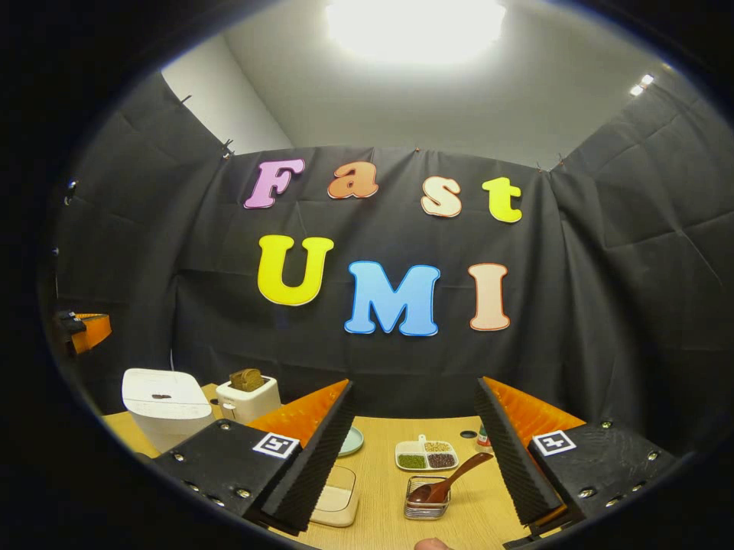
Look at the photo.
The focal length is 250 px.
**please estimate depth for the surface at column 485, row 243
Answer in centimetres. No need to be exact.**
Around 99 centimetres.

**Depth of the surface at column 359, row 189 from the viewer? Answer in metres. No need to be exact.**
1.08 metres from the camera.

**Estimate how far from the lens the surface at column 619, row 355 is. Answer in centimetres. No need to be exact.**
Depth: 43 centimetres.

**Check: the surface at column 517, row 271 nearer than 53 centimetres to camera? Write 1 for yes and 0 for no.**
0

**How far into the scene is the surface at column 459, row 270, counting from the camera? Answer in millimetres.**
Approximately 970 millimetres.

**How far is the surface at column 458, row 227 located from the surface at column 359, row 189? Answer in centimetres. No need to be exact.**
It comes to 49 centimetres.

